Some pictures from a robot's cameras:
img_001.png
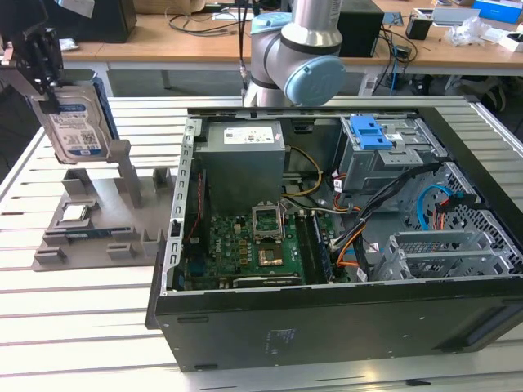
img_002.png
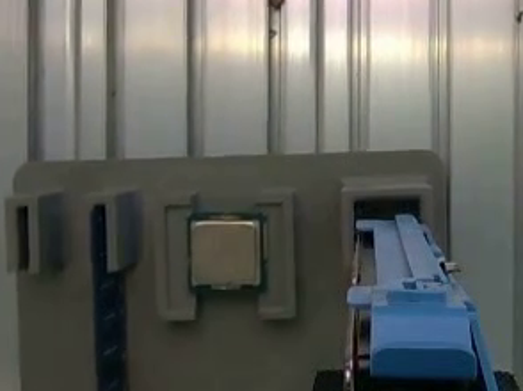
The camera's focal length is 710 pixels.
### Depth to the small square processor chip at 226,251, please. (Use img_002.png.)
0.332 metres

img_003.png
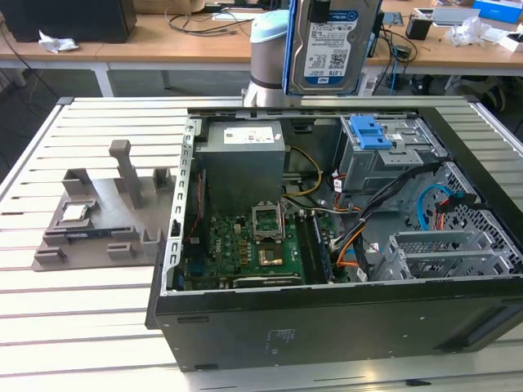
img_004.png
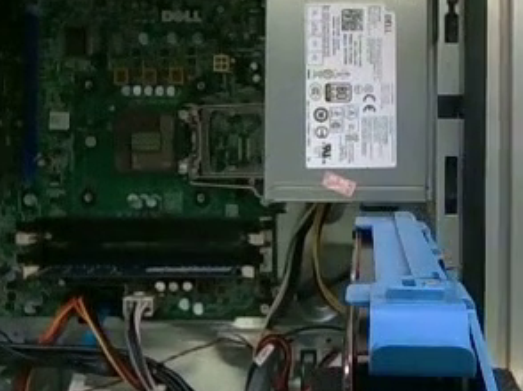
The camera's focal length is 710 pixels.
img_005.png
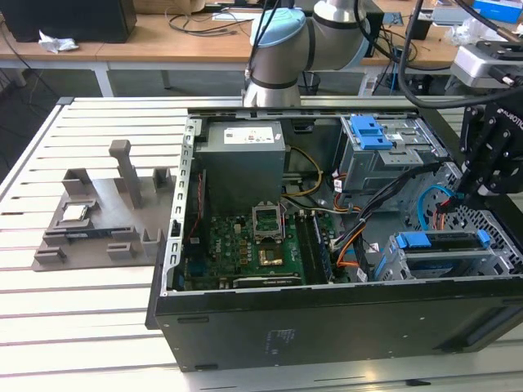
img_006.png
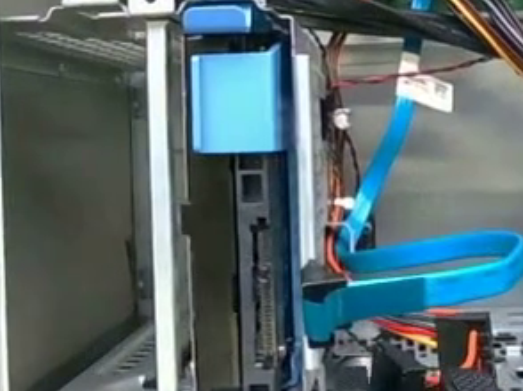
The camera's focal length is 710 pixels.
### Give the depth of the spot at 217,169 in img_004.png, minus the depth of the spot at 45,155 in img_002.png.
0.112 metres

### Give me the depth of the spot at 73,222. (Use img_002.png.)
0.355 metres

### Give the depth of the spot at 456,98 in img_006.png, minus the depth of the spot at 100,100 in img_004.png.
-0.156 metres

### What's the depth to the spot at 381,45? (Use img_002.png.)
0.333 metres

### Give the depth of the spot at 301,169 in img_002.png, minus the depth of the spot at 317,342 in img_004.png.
-0.145 metres

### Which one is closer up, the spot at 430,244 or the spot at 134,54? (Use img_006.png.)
The spot at 430,244

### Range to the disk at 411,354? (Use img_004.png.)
0.120 metres

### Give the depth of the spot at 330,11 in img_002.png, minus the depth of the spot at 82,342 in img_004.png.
-0.125 metres

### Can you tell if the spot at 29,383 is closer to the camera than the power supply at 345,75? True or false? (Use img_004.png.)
False

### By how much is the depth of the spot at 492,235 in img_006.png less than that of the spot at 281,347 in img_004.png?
0.252 metres

